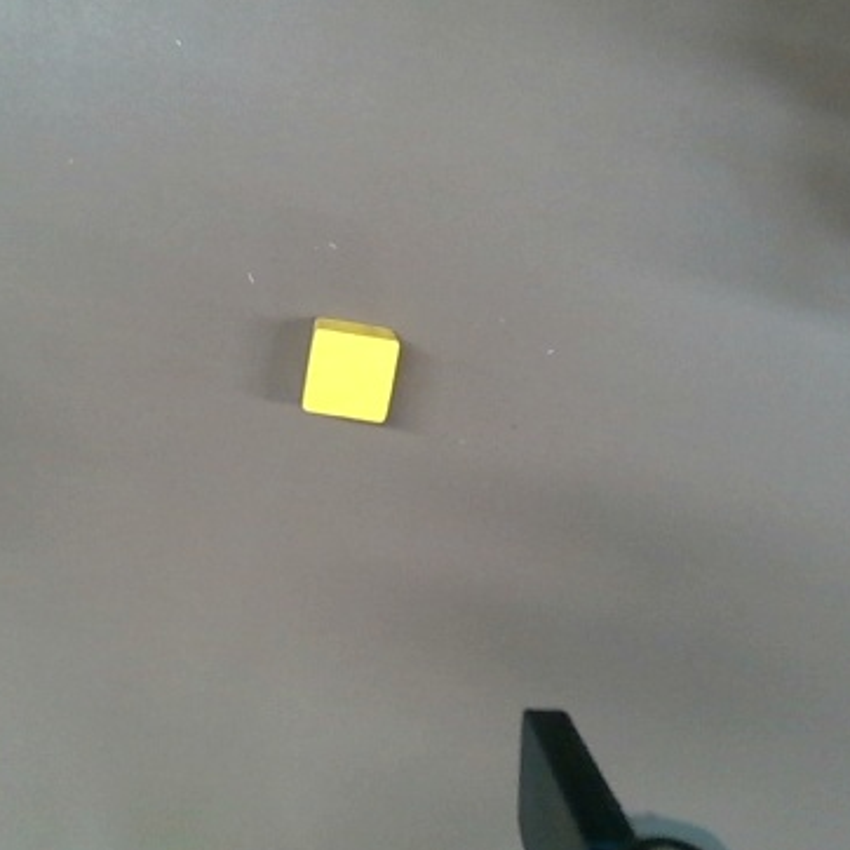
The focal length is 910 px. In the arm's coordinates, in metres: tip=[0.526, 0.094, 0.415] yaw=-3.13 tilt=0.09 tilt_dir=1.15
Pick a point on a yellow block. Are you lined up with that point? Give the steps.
Yellow block: at (351, 367)
Where the gripper would land: (321, 377)
Gap right in the image ≈ 0.017 m
Gap up in the image ≈ 0.006 m
Image right, in the arm's axes = (cos(yaw), sin(yaw)) = (cos(-3.13), sin(-3.13)) = (-1.000, -0.012)
Image up, in the arm's axes = (-sin(yaw), cos(yaw)) = (0.012, -1.000)
Move = gap right · image right + gap up · image up = 0.017 · (-1.000, -0.012) + 0.006 · (0.012, -1.000) = (-0.017, -0.006) m
Goal = tip + move = (0.526, 0.094) + (-0.017, -0.006) = (0.509, 0.088) m
Distance to move = √((-0.017)² + (-0.006)²) = 0.018 m
Lined up (within 0.02 m)? 0.018 < 0.02, so yes
